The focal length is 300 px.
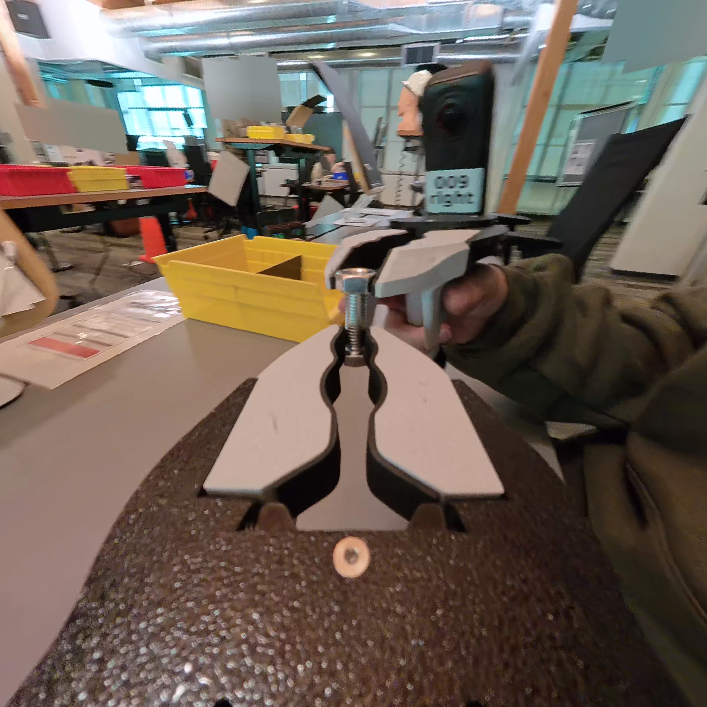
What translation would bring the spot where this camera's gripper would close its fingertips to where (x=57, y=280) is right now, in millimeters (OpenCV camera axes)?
(-2579, -630, 2443)

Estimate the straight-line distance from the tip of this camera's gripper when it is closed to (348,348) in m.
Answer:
0.016

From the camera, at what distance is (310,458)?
0.227ft

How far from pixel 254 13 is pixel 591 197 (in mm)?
6425

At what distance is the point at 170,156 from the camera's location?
4.088m

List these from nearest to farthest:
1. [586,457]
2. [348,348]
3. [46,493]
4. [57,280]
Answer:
[348,348] → [46,493] → [586,457] → [57,280]

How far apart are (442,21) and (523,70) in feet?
5.035

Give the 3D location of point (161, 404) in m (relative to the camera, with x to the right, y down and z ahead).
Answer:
(-0.215, 0.057, 0.331)

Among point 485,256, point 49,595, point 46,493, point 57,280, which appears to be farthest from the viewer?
point 57,280

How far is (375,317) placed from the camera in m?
0.477

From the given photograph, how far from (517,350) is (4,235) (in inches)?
19.70

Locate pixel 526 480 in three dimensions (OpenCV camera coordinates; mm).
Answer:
(38, 28, 65)

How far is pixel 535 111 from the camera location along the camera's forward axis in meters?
2.992

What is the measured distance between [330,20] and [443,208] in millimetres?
6730

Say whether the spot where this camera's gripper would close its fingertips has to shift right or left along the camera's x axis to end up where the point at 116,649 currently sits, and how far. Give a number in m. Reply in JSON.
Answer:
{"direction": "left", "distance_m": 0.031}

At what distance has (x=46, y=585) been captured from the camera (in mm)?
189

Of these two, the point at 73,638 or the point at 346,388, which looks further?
the point at 346,388

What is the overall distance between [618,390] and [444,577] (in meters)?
0.321

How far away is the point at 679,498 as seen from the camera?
0.183m

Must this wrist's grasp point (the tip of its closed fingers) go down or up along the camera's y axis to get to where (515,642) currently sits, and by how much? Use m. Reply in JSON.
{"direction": "down", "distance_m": 0.050}

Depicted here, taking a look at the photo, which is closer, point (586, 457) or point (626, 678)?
point (626, 678)

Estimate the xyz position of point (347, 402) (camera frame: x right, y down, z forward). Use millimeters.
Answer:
(-7, 57, 344)

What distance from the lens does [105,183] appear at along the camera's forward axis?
155.8cm

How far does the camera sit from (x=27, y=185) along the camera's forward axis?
4.162 ft

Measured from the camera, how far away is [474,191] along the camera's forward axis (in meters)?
0.211

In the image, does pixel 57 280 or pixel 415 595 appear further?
pixel 57 280
